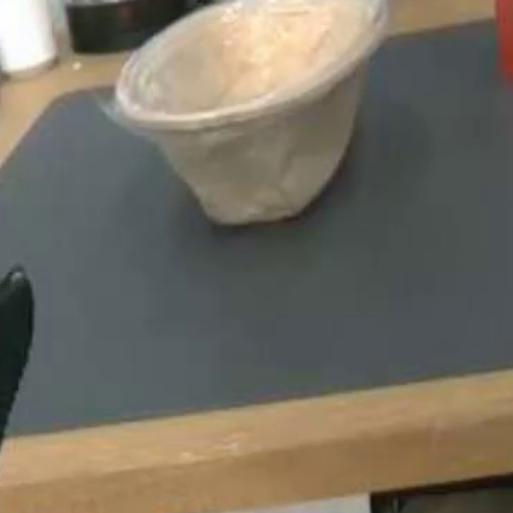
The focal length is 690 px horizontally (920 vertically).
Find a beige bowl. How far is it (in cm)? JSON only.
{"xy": [224, 121], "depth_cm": 29.9}
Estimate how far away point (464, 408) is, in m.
0.240
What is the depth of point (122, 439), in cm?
25.6
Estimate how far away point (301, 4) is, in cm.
48.1
